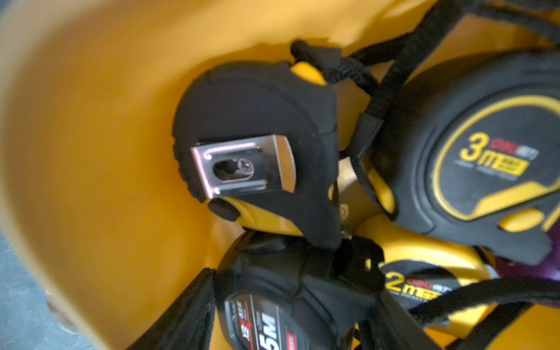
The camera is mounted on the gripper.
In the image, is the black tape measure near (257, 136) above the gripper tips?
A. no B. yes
B
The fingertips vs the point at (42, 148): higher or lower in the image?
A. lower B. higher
A
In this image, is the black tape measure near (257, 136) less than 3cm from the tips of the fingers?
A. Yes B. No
B
